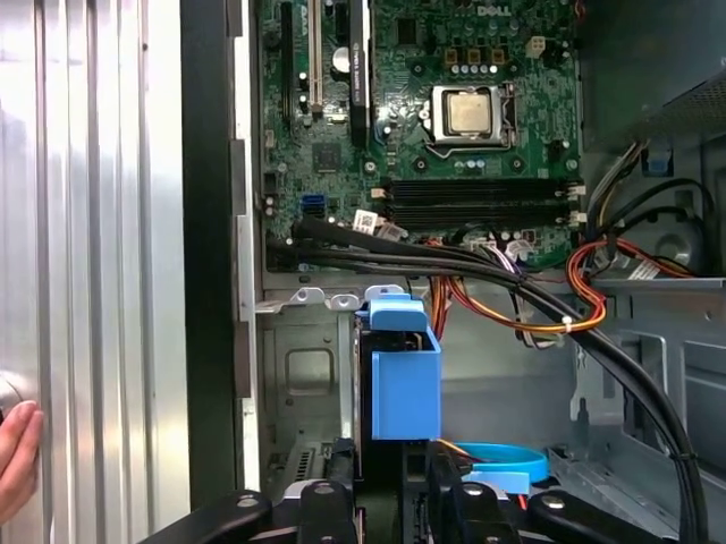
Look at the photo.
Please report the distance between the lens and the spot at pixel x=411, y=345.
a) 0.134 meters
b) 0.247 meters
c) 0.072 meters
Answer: a)
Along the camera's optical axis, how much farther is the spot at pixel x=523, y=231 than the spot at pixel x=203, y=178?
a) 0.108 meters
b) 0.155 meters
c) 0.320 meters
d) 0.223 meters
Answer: b)
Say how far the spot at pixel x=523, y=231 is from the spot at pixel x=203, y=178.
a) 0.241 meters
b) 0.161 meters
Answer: a)
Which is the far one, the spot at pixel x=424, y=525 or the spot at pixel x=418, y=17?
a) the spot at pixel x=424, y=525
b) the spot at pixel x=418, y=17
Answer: b)
